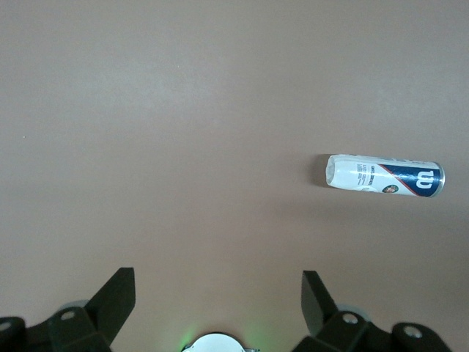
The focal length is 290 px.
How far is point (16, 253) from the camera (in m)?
0.694
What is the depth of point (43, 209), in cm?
66.9
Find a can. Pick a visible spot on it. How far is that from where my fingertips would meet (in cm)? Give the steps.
Where the fingertips would meet: at (218, 286), depth ≈ 16.4 cm
Can: at (355, 172), depth ≈ 55.3 cm
Forward = object depth - fingertip depth = 55.3 - 16.4 = 38.9 cm
Right of the fingertips ≈ 24.3 cm
Down from the fingertips ≈ -7.5 cm
Total distance = sqrt(forward^2 + right^2 + down^2) = sqrt(38.9^2 + 24.3^2 + (-7.5)^2) = 46.5 cm
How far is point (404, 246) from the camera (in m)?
0.658
